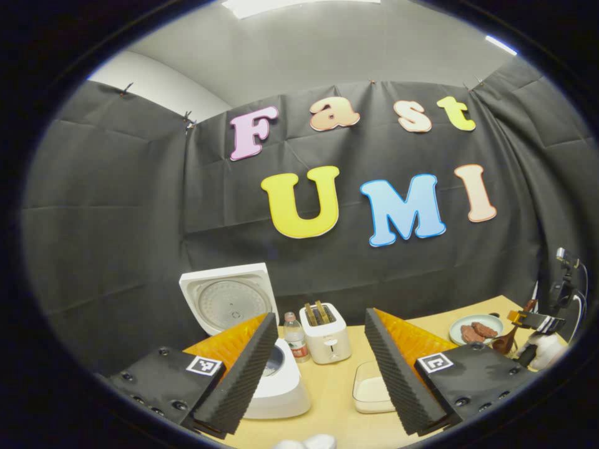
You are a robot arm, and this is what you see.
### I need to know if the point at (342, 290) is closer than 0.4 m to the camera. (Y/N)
N

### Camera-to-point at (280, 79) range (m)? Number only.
1.97

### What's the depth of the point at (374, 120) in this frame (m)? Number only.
0.81

